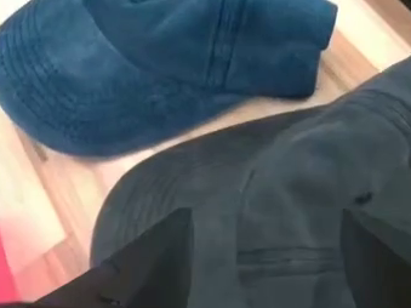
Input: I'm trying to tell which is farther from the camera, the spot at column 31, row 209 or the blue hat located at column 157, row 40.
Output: The spot at column 31, row 209.
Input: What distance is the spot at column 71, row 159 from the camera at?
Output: 25.7 cm.
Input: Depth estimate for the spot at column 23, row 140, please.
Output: 26.8 cm.
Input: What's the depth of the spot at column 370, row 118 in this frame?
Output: 18.9 cm.
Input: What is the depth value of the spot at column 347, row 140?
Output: 19.0 cm.
